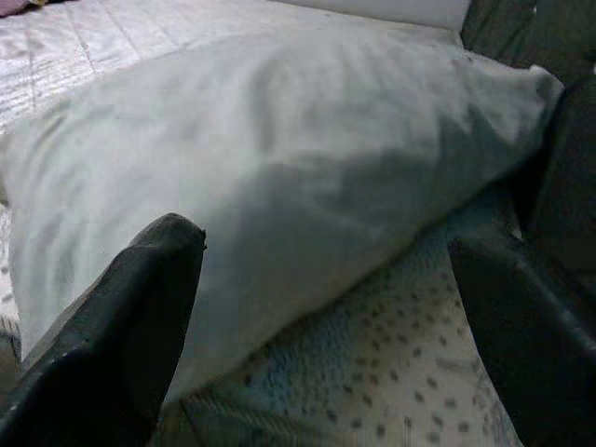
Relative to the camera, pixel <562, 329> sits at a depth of 2.4 inches.
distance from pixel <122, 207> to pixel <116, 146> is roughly 2.2 inches
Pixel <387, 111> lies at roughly 11.7 inches from the camera.
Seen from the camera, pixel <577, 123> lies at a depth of 15.1 inches.
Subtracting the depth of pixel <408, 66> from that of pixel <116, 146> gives -4.7 inches.
